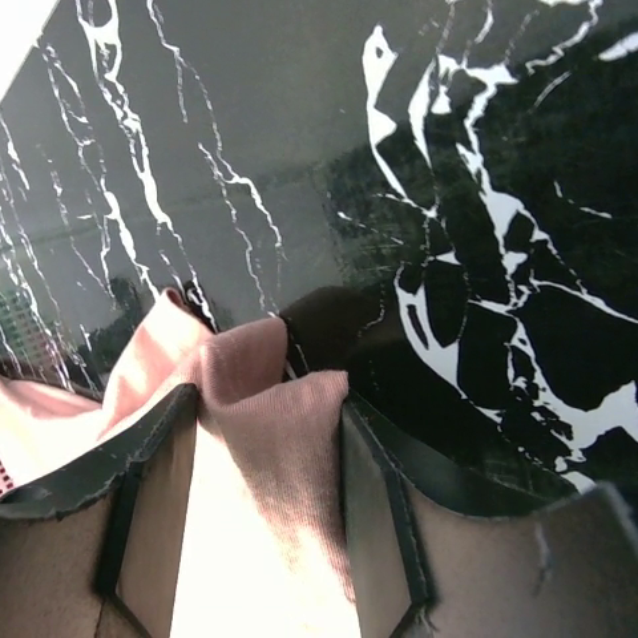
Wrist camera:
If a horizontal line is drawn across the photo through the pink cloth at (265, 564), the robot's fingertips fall above it.
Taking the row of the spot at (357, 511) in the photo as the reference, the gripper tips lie above it.
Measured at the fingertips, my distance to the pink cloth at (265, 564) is 5.0 cm.
